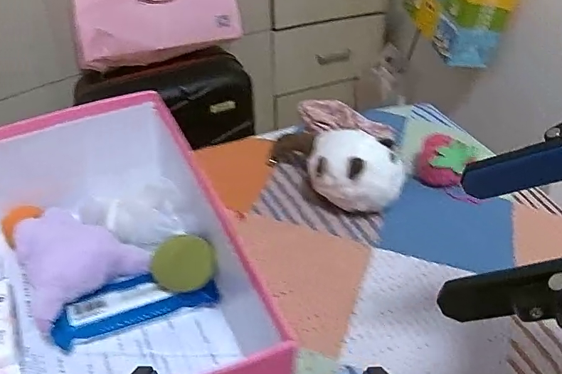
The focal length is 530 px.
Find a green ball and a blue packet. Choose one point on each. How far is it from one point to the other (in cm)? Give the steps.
Green ball: at (183, 262), depth ≈ 36.9 cm
Blue packet: at (135, 306), depth ≈ 37.4 cm
Gap in the image plane ≈ 4.8 cm
Depth gap = 37.4 - 36.9 = 0.5 cm
Straight-line distance = √(gap in the image plane² + depth gap²) = √(4.8² + 0.5²) = 4.8 cm
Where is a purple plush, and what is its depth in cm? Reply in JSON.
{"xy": [75, 260], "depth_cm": 36.8}
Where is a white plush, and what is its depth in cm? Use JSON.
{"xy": [356, 168], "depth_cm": 43.1}
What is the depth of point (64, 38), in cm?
101.5
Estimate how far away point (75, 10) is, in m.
0.892
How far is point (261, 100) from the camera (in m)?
1.347
